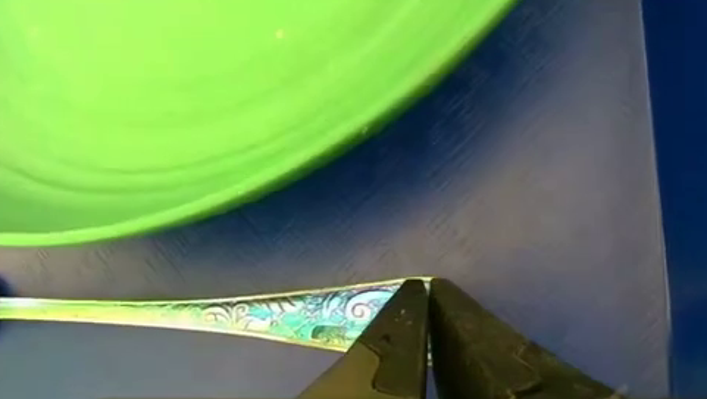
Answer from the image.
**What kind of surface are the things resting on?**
A flat, greyish mat or cloth-like surface

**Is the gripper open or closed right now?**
Closed, or nearly so

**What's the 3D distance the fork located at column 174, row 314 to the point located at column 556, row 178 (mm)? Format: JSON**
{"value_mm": 104}

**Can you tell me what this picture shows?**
A dark gripper is at the ornate, patterned handle of a shiny metal utensil, next to a bright green round dish on a greyish surface.

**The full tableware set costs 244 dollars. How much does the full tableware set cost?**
244 dollars

